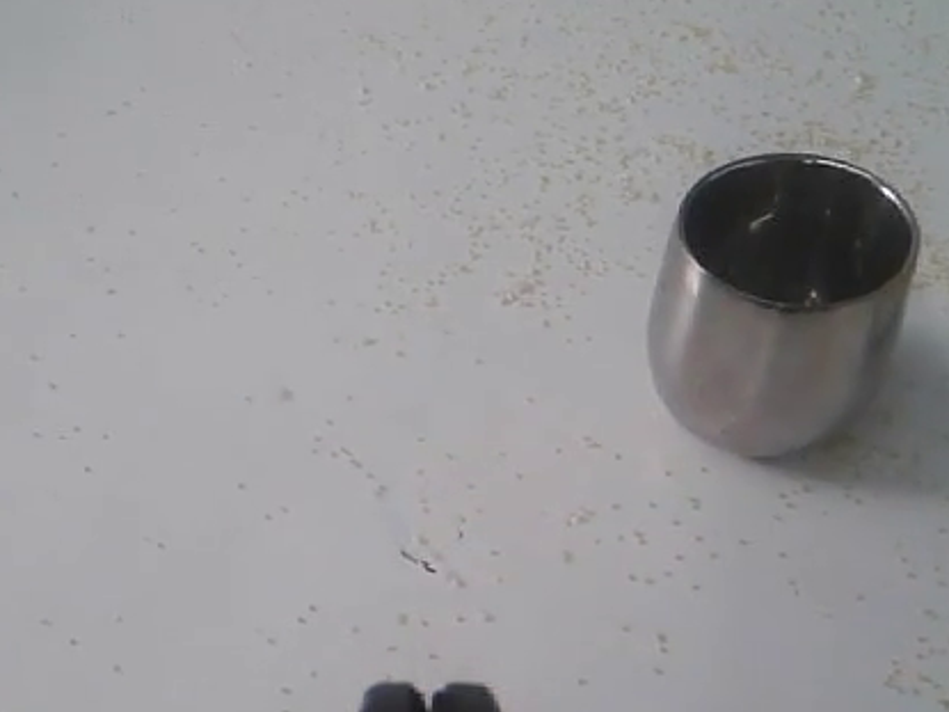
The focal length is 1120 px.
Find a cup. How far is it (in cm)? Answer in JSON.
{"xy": [792, 248], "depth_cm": 35.9}
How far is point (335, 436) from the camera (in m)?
0.39
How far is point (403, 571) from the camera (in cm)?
35.4
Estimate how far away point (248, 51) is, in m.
0.54
